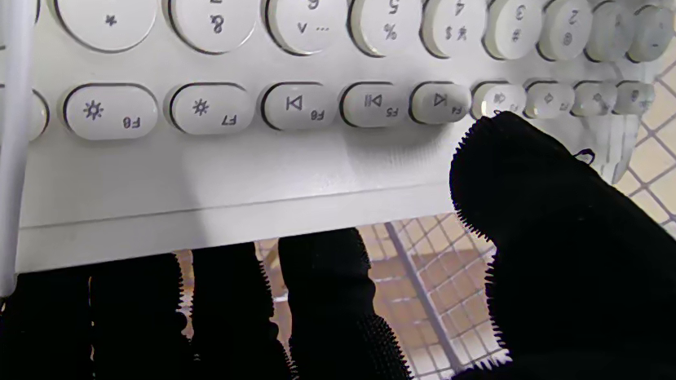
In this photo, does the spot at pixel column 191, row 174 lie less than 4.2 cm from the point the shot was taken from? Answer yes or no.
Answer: no
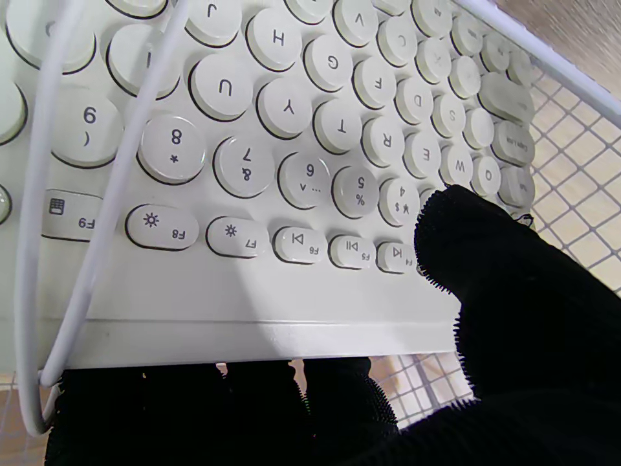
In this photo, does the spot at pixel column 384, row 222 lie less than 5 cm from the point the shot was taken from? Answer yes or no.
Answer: no
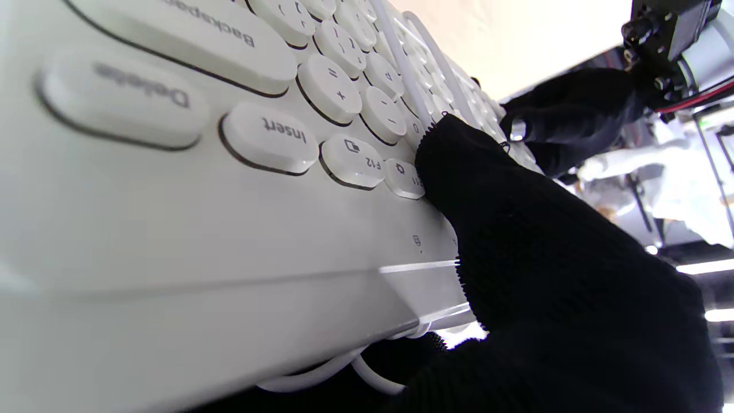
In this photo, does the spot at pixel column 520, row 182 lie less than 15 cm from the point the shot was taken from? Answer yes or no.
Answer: yes
